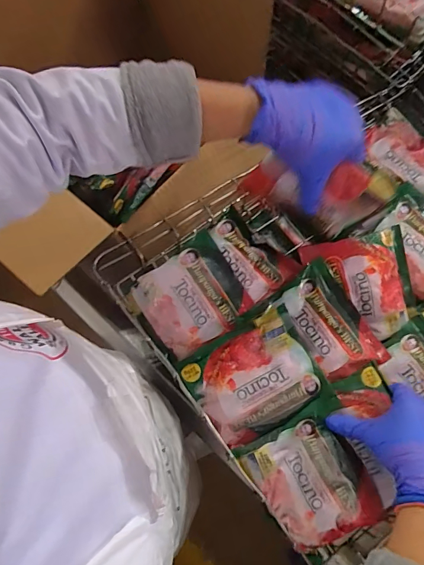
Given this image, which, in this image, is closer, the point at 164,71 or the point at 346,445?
the point at 164,71

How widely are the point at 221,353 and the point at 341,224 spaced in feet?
0.707

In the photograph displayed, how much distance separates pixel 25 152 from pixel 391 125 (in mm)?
507

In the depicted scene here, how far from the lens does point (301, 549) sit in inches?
14.89

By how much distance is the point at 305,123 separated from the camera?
14.32 inches

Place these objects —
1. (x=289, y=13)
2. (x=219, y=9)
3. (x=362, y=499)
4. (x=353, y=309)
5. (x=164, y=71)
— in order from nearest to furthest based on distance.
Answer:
(x=164, y=71) → (x=362, y=499) → (x=353, y=309) → (x=219, y=9) → (x=289, y=13)

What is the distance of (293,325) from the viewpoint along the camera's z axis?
1.490 ft

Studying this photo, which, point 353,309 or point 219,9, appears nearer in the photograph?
point 353,309

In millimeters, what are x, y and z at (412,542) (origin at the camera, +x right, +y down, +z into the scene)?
(161, 208, 289)

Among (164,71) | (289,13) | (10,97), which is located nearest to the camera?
(10,97)

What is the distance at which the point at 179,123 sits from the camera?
0.340 m

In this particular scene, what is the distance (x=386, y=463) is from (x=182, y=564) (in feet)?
4.200

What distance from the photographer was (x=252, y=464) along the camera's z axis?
410 mm

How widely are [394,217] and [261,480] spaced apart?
37.8 centimetres

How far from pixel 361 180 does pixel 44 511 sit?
0.403 m

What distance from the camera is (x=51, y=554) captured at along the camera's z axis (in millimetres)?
187

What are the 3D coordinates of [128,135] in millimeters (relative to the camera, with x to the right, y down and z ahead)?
(-69, -122, 337)

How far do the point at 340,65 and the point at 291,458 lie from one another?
595mm

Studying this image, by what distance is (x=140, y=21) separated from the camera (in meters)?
0.630

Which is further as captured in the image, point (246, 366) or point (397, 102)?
point (397, 102)

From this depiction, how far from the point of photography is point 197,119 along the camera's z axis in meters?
0.341

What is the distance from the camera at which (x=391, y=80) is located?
0.582 m

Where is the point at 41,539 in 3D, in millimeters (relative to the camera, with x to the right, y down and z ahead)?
(-85, 128, 186)
